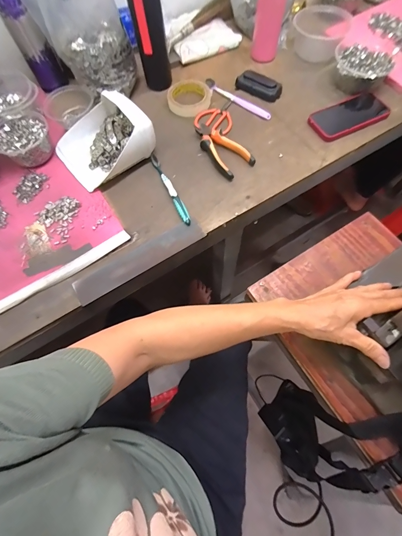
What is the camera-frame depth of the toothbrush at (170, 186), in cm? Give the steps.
Opposite edges: (152, 153), (189, 225)
Real size across the line of sight ≈ 16.0 cm
Size in the image = √((189 - 152)² + (225 - 153)²) = 81 px
Focal length ≈ 270 px
Depth = focal length × real size / size in the image = 270 × 16.0 / 81 = 53.3 cm
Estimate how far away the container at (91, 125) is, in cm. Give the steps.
Opposite edges: (74, 177), (141, 110)
Real size across the line of sight ≈ 19.2 cm
Size in the image = √((141 - 74)² + (177 - 110)²) = 95 px
Depth = focal length × real size / size in the image = 270 × 19.2 / 95 = 54.6 cm
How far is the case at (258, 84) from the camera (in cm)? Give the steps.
Opposite edges: (237, 76), (281, 95)
Real size across the line of sight ≈ 11.0 cm
Size in the image = √((281 - 237)² + (95 - 76)²) = 48 px
Depth = focal length × real size / size in the image = 270 × 11.0 / 48 = 61.9 cm
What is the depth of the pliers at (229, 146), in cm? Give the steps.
Opposite edges: (194, 126), (254, 163)
Real size across the line of sight ≈ 14.8 cm
Size in the image = √((254 - 194)² + (163 - 126)²) = 70 px
Depth = focal length × real size / size in the image = 270 × 14.8 / 70 = 57.1 cm
